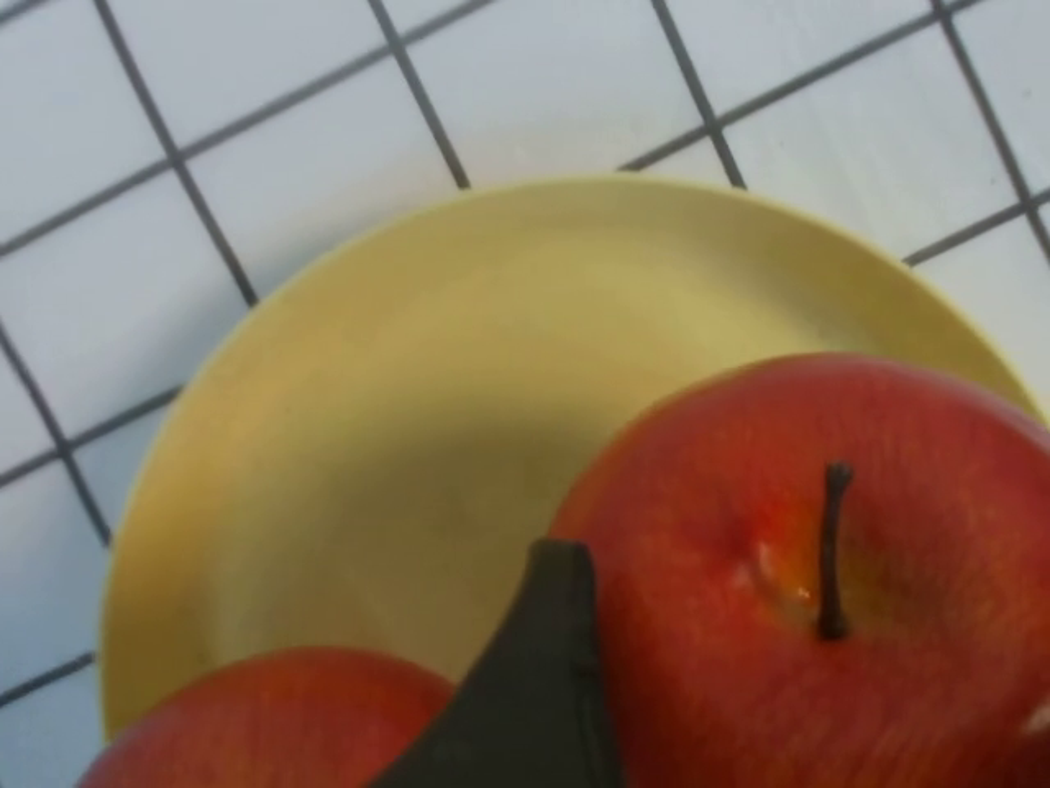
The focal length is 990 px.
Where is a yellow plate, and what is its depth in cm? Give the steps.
Pixel: (348, 485)
Edge pixels: (109, 594), (869, 247)
Span in the image = sqrt((869 - 109)**2 + (594 - 247)**2) = 835 px
Real span ~ 15.7 cm
Distance = focal length * real span / span in the image = 990 * 15.7 / 835 = 18.6 cm
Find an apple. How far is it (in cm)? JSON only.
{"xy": [811, 627], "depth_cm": 9.7}
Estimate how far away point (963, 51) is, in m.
0.20
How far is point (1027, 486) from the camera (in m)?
0.10
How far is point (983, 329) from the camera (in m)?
0.20
